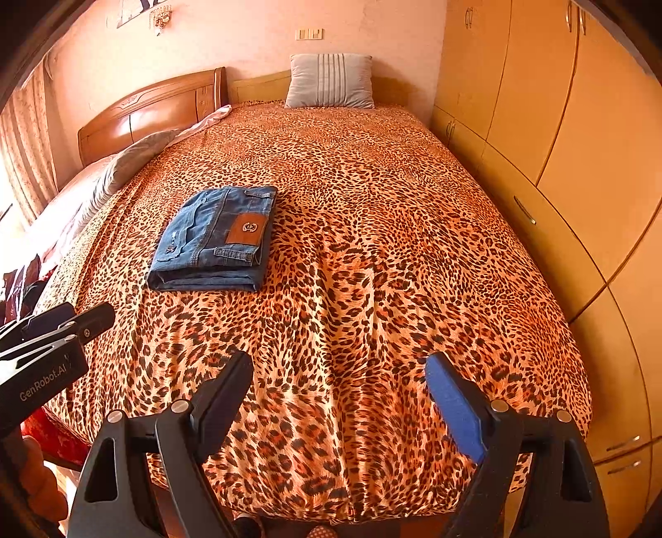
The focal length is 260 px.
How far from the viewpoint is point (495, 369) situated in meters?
0.27

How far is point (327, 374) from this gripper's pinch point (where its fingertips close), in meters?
0.15

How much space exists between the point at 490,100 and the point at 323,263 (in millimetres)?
1146

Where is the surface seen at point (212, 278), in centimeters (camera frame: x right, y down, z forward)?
(-17.5, -0.7, 32.7)

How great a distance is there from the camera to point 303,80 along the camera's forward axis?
115.8cm

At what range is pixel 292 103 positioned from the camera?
1217 mm

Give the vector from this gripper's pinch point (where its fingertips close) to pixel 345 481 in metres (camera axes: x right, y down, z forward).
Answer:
(0.007, 0.155, 0.061)

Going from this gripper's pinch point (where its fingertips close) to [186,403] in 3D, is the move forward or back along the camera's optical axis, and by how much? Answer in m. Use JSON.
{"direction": "back", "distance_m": 0.063}

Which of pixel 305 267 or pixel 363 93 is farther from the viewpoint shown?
pixel 363 93

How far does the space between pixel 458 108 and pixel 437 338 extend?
145.4 centimetres

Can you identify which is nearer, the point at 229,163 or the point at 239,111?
the point at 229,163

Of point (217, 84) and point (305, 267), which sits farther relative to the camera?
point (217, 84)

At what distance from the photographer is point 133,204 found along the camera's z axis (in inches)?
19.69

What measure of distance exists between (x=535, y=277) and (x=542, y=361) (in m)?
0.20

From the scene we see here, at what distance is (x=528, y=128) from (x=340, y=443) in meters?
1.05

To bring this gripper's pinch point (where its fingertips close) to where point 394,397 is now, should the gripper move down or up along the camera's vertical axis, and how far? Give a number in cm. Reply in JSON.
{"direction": "down", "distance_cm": 8.9}

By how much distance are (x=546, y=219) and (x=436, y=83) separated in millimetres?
1431

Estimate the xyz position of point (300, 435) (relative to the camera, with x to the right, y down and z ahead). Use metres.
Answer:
(-0.037, 0.156, 0.225)

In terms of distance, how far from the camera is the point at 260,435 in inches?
8.68

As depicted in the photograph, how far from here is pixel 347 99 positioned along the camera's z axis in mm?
1205

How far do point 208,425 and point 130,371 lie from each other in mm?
304

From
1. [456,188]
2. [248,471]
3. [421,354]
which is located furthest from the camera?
[456,188]

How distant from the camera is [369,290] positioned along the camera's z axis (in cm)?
35.3

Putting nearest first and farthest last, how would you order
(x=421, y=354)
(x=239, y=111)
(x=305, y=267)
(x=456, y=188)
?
(x=421, y=354)
(x=305, y=267)
(x=456, y=188)
(x=239, y=111)

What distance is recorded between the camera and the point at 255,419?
23.2 centimetres

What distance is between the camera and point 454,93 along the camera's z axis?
109.7 centimetres

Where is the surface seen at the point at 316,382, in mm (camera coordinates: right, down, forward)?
(-23, 109, 264)
